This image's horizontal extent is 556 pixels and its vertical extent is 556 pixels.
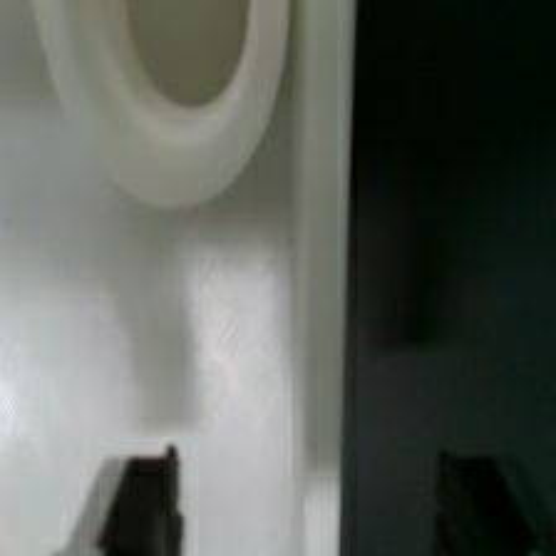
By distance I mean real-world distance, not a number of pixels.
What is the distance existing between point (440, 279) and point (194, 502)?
71mm

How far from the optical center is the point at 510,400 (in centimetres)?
10.6

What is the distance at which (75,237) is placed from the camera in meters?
0.087

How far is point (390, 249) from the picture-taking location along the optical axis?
0.095m

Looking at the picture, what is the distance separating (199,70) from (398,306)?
57mm

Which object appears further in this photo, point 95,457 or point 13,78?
point 95,457

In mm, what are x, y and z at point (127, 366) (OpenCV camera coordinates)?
(-37, 13, 95)

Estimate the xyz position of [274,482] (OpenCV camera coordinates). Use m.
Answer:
(-0.002, 0.032, 0.106)

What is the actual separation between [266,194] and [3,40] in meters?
0.055

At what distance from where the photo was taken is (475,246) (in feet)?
0.315

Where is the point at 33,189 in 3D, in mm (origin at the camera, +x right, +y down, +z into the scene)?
(-53, -10, 84)

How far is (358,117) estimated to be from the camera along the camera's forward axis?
0.287 feet

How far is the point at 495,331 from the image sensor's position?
0.333ft

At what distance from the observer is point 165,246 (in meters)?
0.090

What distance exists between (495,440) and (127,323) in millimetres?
99

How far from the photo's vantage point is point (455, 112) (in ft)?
0.291

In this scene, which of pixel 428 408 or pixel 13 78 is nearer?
pixel 13 78

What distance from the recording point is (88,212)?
0.284 feet

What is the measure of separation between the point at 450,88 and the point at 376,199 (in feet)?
0.068
